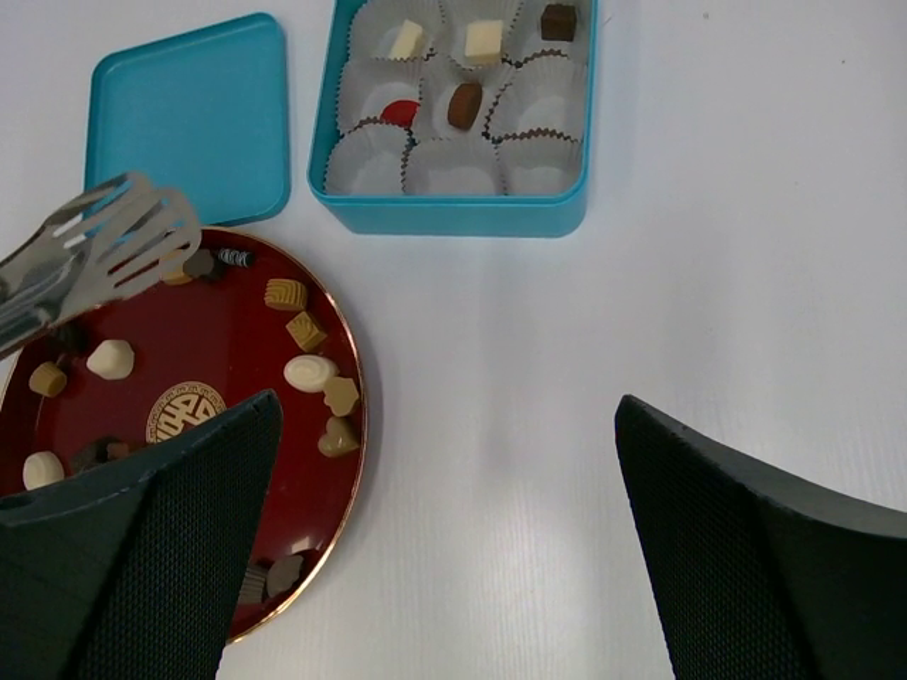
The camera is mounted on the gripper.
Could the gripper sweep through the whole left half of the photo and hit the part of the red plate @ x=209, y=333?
Yes.
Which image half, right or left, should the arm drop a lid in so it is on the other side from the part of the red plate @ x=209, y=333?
Right.
